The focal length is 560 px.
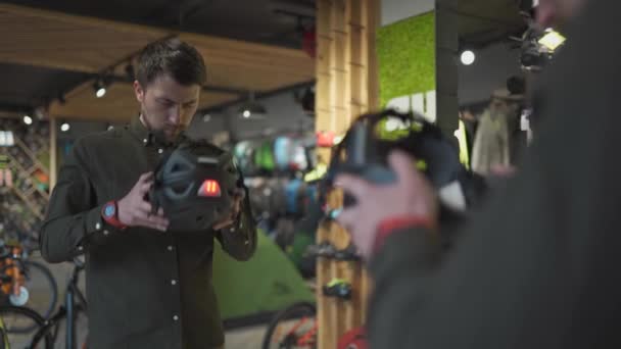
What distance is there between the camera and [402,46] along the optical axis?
10.9 feet

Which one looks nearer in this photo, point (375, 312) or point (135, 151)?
point (375, 312)

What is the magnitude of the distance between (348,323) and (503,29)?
7.19ft

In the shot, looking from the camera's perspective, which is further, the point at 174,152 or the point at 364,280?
the point at 364,280

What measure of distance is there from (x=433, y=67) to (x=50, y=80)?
667cm

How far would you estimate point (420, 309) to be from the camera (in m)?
0.46

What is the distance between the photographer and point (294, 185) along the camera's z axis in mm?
8398

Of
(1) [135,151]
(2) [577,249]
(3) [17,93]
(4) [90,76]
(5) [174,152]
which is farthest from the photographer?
(4) [90,76]

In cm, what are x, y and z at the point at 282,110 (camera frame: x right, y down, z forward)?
(-49, -112, 976)

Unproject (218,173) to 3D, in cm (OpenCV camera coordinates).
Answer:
(-21, 0, 126)

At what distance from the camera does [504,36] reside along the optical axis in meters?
2.47

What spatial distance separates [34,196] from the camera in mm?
3684

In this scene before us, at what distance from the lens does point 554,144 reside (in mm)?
429

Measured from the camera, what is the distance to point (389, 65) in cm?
342

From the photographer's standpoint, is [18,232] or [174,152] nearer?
[174,152]

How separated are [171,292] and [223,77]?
6123 millimetres

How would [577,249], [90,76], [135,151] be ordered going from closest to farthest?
[577,249]
[135,151]
[90,76]

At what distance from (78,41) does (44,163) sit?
1.81m

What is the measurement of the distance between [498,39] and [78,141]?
1.85 m

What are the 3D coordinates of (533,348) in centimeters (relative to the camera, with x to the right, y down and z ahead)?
(17, 14, 44)

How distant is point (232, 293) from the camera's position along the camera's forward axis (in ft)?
18.0

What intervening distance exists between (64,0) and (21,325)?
8.31ft

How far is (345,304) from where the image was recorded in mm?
3822
